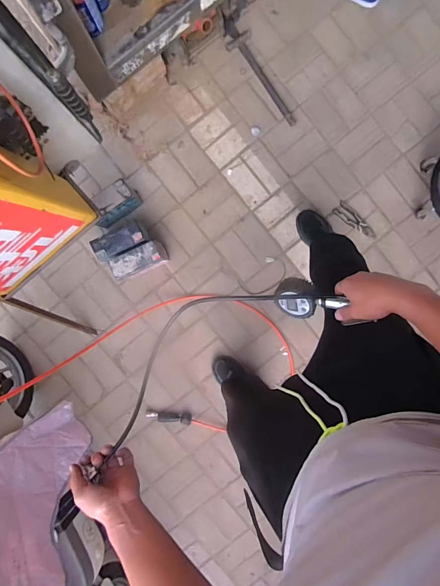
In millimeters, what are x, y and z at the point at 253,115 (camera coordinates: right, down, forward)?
(124, -665, 1279)

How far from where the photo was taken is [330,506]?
0.336 meters

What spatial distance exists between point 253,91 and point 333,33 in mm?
351

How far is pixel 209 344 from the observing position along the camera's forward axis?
1.334m

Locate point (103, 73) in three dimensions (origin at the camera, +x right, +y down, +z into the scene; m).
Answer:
(-0.340, -0.642, 0.996)

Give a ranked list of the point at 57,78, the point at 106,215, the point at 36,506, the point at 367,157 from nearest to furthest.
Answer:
the point at 57,78 < the point at 36,506 < the point at 106,215 < the point at 367,157

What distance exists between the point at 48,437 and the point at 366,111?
157.2cm

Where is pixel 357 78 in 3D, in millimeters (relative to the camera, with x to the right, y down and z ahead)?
(513, -804, 1275)

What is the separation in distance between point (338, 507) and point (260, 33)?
149.2cm

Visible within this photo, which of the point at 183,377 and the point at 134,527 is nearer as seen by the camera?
the point at 134,527

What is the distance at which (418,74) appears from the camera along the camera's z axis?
1269 mm

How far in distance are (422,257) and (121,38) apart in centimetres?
127.4

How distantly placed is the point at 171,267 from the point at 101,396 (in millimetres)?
584

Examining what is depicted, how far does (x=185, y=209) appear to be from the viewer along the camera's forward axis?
1316 mm

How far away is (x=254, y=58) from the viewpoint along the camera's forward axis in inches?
49.66

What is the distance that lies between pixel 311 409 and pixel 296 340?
842 mm

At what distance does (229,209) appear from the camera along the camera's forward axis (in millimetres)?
1305

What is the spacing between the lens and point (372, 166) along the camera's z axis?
1295 mm

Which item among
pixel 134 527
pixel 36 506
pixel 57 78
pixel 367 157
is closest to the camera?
pixel 134 527

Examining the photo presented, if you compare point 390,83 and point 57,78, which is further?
point 390,83

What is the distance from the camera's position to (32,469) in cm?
92.8

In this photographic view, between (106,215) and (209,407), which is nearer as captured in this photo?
(106,215)

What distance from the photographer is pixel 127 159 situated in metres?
1.290
